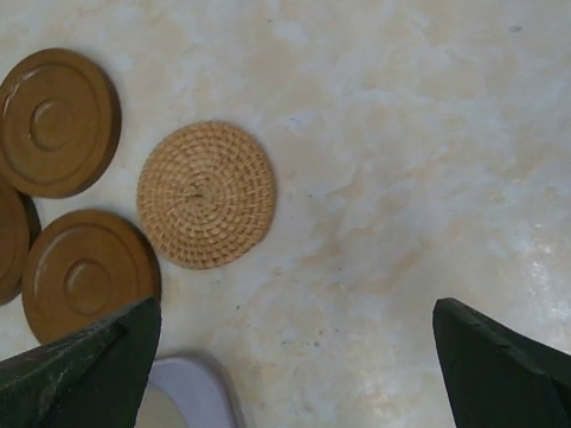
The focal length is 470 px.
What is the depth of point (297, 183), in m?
0.294
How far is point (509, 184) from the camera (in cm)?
26.1
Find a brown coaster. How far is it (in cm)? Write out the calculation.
Location: (56, 112)
Edge pixels: (45, 195), (65, 50)
Size in pixels = sqrt((65 - 45)^2 + (195 - 50)^2) = 146 px
Actual size: about 10.5 cm
Depth = focal length * actual size / size in pixels = 470 * 10.5 / 146 = 33.8 cm
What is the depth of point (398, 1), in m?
0.280
